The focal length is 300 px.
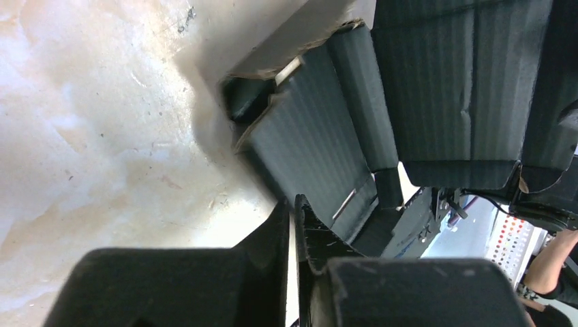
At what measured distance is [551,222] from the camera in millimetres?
333

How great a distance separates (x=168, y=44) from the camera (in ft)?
0.378

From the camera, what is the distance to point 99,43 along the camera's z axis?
10.0cm

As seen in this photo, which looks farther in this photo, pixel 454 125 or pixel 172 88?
pixel 454 125

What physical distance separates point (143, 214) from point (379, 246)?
185 millimetres

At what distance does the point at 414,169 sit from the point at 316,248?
0.174 m

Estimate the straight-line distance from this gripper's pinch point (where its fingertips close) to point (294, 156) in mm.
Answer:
33

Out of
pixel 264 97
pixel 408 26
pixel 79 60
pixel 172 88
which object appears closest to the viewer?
pixel 79 60

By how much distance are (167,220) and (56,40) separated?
81 mm

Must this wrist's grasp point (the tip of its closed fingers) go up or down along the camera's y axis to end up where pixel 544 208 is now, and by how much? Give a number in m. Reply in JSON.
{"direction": "down", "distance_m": 0.034}

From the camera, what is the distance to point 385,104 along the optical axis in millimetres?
202

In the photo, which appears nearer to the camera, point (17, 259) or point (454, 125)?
point (17, 259)

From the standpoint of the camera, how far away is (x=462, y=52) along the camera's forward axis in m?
0.165

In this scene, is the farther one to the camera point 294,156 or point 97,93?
point 294,156

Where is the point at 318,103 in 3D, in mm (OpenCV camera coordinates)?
(15, -36, 176)

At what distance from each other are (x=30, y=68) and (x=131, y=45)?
3.1cm

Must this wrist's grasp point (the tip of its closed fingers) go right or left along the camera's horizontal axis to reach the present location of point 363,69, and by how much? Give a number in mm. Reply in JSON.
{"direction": "right", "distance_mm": 42}

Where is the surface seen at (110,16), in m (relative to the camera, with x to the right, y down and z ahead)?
(-0.063, -0.051, 0.100)

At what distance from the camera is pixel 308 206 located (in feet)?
0.424

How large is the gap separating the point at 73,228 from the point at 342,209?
163 millimetres

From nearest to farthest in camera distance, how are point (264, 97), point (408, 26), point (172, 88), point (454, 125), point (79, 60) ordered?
point (79, 60) → point (172, 88) → point (264, 97) → point (408, 26) → point (454, 125)

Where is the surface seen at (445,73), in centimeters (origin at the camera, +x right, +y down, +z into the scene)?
(9.1, -5.4, 17.6)

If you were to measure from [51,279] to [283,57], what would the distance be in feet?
0.422

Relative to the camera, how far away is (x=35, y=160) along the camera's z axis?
0.097m

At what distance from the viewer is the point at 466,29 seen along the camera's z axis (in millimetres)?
158

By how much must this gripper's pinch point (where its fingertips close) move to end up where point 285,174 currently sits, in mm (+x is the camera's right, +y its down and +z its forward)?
(-5, -13, 21)

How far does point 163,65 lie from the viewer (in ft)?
0.383
